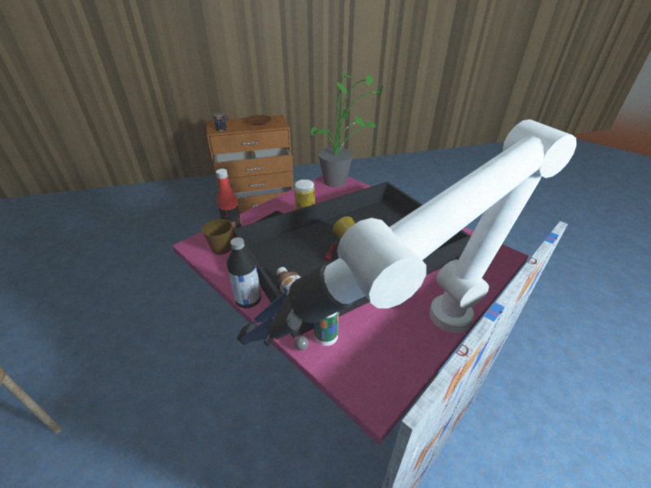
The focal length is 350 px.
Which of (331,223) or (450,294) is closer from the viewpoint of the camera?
(450,294)

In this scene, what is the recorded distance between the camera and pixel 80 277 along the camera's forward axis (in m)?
2.24

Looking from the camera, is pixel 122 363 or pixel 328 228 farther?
pixel 122 363

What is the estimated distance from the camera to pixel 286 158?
2.47 m

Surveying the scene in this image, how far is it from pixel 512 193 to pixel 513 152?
115 mm

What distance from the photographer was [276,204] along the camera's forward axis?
1.31m

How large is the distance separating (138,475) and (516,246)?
8.434 feet

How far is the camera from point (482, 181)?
51.1cm

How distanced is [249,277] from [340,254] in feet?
1.49

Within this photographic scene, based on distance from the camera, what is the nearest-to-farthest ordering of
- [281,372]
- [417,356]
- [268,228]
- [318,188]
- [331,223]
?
[417,356] < [268,228] < [331,223] < [318,188] < [281,372]

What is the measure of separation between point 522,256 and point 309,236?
672 mm

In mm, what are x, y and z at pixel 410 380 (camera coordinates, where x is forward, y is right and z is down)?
(748, 184, 294)

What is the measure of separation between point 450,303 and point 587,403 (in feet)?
4.40

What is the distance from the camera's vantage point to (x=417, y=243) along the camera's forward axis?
430 mm

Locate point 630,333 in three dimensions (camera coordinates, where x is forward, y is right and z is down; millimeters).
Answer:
(1915, 1685, 493)

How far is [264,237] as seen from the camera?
1121 mm

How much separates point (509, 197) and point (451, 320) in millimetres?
325

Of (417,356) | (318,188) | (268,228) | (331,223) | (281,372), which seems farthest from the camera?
(281,372)

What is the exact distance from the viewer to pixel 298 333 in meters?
0.83

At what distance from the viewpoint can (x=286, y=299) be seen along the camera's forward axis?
0.55m

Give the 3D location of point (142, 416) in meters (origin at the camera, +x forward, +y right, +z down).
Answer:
(1.548, -0.817, 0.770)

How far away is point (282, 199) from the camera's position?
4.383 ft
